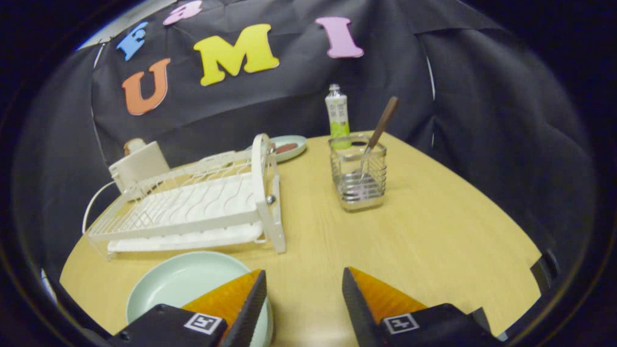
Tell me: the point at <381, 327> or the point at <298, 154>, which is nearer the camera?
point at <381, 327>
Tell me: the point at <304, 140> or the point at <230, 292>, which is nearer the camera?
point at <230, 292>
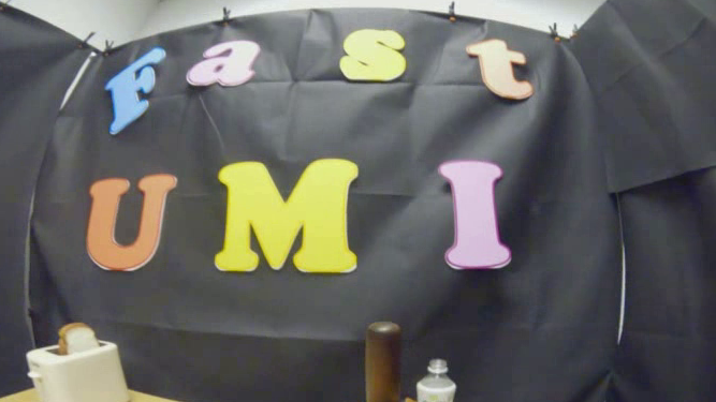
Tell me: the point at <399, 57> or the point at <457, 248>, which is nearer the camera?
point at <457, 248>
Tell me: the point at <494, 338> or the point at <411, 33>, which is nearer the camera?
point at <494, 338>
